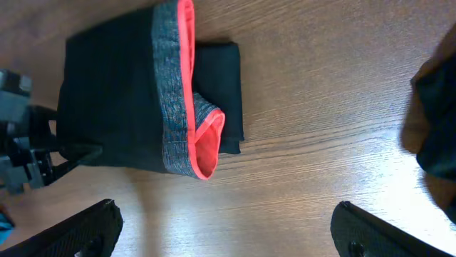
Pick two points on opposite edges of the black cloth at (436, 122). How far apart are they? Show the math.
Physical size: about 12.1 cm
Edge pixels: (436, 68), (436, 175)
Size in pixels = 175 - 68 = 107 px
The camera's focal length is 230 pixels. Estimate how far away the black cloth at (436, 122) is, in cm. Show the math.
Depth = focal length * physical size / size in pixels = 230 * 12.1 / 107 = 26.0 cm
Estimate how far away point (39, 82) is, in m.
0.396
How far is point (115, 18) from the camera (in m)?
0.327
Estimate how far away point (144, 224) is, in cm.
42.5
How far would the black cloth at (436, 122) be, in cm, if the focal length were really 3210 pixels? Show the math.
Depth = focal length * physical size / size in pixels = 3210 * 12.1 / 107 = 363.0 cm
